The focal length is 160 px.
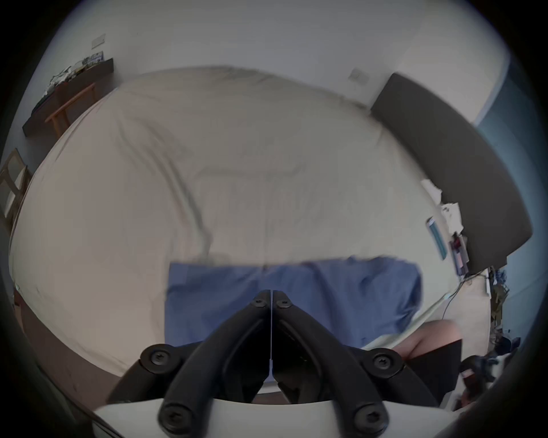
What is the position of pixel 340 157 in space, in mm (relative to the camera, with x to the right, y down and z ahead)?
(130, -124, 291)

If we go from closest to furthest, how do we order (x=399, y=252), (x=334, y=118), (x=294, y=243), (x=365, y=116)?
(x=294, y=243)
(x=399, y=252)
(x=334, y=118)
(x=365, y=116)

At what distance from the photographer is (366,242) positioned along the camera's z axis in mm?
228

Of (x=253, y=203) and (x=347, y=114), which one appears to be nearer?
(x=253, y=203)

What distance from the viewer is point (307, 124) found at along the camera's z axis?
0.992ft

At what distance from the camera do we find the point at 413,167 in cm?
49.2

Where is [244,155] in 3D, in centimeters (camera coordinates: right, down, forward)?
(-4.2, -9.1, 21.6)

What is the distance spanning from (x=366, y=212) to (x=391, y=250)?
0.287 ft

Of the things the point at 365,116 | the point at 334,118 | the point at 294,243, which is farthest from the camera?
the point at 365,116

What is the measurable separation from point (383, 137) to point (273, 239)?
0.60 metres

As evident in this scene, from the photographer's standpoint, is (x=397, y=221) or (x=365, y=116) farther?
(x=365, y=116)

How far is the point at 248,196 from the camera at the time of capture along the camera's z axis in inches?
7.67

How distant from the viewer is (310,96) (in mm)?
384

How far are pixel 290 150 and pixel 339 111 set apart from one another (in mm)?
328

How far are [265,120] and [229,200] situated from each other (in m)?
0.18

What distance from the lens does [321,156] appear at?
0.27 m

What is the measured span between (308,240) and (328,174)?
126mm

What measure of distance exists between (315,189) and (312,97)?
1.195ft

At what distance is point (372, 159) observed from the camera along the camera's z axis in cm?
34.5

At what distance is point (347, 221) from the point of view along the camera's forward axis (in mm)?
229

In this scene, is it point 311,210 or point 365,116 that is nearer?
point 311,210

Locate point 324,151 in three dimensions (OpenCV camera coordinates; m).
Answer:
(0.095, -0.129, 0.279)

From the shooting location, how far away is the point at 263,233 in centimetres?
18.4
